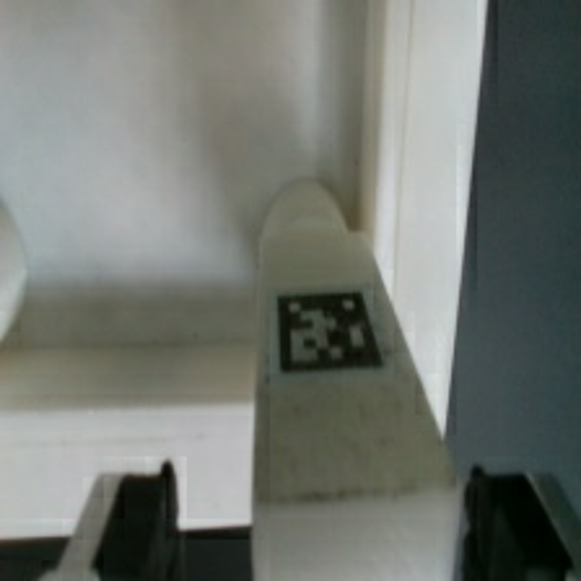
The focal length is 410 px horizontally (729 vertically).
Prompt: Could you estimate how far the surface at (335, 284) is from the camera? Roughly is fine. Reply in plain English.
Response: Roughly 0.10 metres.

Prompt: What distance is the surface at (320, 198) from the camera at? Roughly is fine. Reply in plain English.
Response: Its depth is about 0.13 metres.

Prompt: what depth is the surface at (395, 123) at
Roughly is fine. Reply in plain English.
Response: Somewhere near 0.12 metres.

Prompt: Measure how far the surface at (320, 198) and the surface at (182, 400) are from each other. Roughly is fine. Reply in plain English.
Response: Looks like 0.06 metres.

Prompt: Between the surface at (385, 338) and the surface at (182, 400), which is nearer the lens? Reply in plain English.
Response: The surface at (385, 338) is closer.

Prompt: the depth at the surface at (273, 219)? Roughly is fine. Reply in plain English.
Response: Roughly 0.14 metres.

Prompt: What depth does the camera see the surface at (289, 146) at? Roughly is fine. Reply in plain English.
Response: Maybe 0.14 metres.

